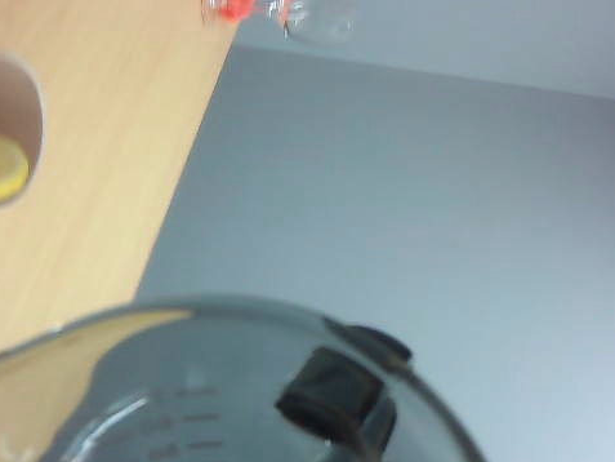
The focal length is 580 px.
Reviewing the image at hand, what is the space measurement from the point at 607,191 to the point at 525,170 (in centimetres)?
24.3

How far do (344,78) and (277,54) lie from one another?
1.117 feet

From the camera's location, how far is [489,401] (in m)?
1.527

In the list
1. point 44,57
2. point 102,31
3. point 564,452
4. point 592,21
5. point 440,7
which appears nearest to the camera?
point 44,57

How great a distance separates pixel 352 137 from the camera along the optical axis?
2.128 m

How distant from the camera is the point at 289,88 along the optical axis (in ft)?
7.693

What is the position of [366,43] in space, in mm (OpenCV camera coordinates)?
(211, -669, 2140)

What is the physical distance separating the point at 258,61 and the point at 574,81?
3.955 feet

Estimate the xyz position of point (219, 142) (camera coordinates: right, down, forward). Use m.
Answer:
(-0.330, -0.332, 2.213)

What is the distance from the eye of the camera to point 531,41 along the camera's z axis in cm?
188.2

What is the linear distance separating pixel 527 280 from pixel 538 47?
745mm

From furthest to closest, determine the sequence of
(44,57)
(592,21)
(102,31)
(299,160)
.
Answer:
(299,160), (592,21), (102,31), (44,57)

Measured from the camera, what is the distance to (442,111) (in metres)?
2.109

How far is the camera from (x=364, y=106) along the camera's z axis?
2.204 meters

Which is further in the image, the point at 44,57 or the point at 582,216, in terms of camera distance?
the point at 582,216

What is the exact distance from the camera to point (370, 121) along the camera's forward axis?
7.056 ft

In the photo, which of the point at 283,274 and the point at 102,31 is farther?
the point at 283,274

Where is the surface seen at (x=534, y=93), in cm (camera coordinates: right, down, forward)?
(78.0, -47.1, 207.2)

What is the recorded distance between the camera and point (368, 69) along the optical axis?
2311 millimetres

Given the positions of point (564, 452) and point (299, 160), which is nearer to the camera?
point (564, 452)

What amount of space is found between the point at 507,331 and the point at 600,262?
33.3 centimetres

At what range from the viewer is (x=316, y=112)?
87.98 inches

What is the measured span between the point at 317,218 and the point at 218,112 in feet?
2.193
